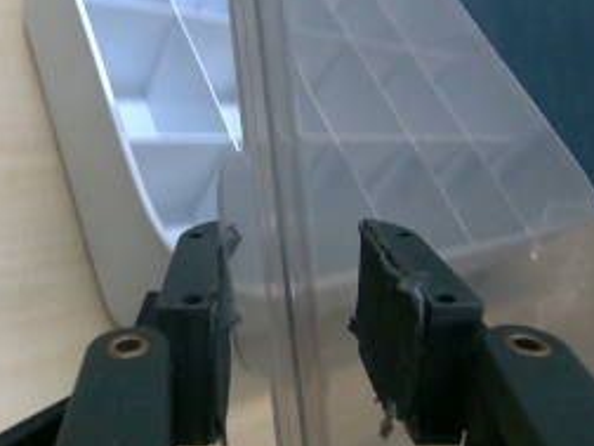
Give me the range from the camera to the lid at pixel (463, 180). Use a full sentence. The range from the camera to the lid at pixel (463, 180) is 8.5 inches.
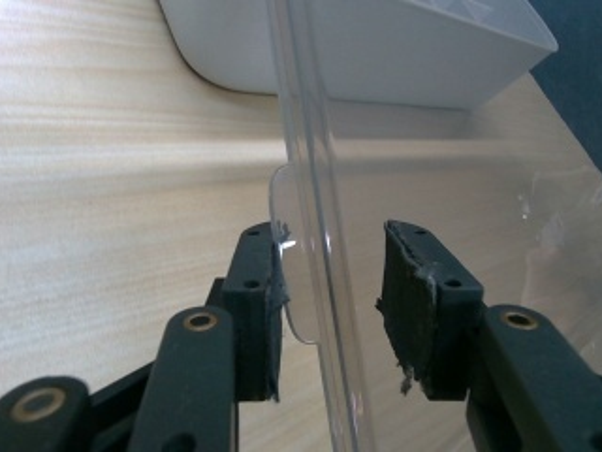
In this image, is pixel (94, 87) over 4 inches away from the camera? Yes.
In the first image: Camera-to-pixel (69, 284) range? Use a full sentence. Relative to the camera, pixel (69, 284) sits at a depth of 8.2 inches.
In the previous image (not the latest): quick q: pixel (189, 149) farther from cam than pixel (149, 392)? Yes.
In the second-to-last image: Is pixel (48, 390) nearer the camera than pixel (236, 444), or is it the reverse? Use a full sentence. From the camera's viewpoint, the closer of pixel (48, 390) and pixel (236, 444) is pixel (48, 390).
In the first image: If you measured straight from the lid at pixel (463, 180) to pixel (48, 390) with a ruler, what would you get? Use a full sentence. The vector from the lid at pixel (463, 180) to pixel (48, 390) has a length of 7.2 inches.
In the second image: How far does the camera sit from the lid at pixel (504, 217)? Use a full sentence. The camera is separated from the lid at pixel (504, 217) by 8.5 inches.
